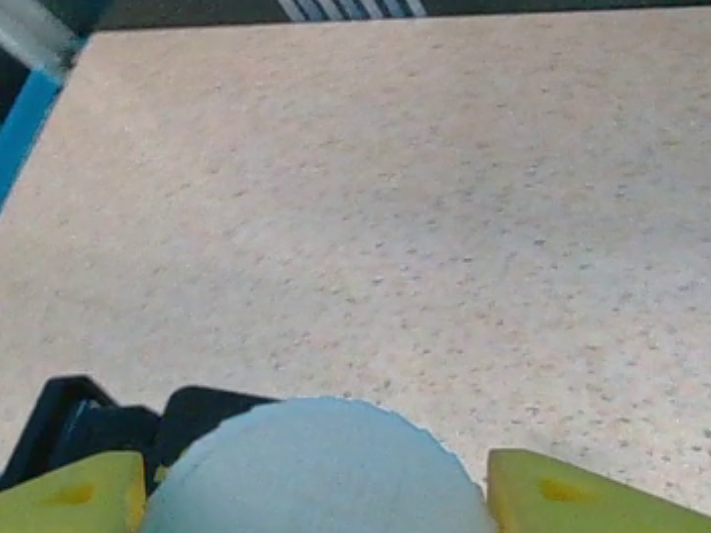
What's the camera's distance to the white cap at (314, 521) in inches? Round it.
3
